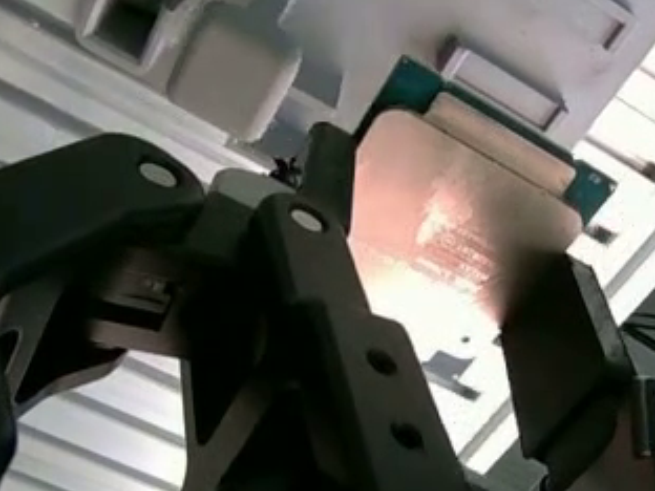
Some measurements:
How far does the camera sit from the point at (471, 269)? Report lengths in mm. 151 mm
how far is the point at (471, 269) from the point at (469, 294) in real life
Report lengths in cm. 0.5 cm
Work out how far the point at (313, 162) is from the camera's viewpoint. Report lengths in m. 0.133 m
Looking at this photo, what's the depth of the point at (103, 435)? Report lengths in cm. 50.0 cm
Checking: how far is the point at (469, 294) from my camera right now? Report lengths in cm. 15.3 cm
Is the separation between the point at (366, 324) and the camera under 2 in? No
